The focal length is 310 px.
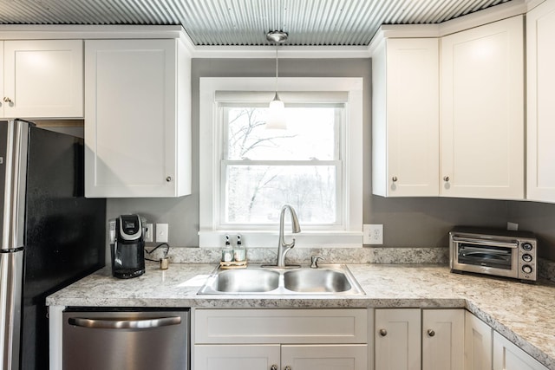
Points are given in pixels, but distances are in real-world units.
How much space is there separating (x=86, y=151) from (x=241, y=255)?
1.10 meters

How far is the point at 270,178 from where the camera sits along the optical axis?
2191mm

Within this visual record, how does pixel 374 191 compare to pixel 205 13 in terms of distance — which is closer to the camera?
pixel 205 13

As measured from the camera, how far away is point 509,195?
1.60 meters

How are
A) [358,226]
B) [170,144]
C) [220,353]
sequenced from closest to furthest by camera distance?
[220,353]
[170,144]
[358,226]

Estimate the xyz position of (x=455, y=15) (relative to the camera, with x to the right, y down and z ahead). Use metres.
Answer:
(0.99, -0.94, 1.72)

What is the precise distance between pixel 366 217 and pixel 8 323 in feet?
6.44

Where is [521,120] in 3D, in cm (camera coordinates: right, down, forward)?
(123, -32, 157)

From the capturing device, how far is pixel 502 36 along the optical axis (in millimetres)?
1607

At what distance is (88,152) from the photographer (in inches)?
70.4

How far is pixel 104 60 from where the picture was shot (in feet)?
5.88

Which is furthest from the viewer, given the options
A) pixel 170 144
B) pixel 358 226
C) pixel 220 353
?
pixel 358 226

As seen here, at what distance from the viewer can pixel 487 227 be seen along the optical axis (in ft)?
6.66

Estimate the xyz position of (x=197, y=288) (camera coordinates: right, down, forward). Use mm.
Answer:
(-413, 532, 1602)

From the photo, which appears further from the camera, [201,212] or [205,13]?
[201,212]

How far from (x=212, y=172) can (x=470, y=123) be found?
1.58 metres

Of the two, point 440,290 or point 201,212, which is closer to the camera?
point 440,290

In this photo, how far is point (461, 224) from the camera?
208 cm

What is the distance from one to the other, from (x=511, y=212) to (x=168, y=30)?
2389mm

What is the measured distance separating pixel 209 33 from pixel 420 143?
1431 millimetres

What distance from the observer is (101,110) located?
1784 mm

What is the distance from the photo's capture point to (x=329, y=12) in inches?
65.9

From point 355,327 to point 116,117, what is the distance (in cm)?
171
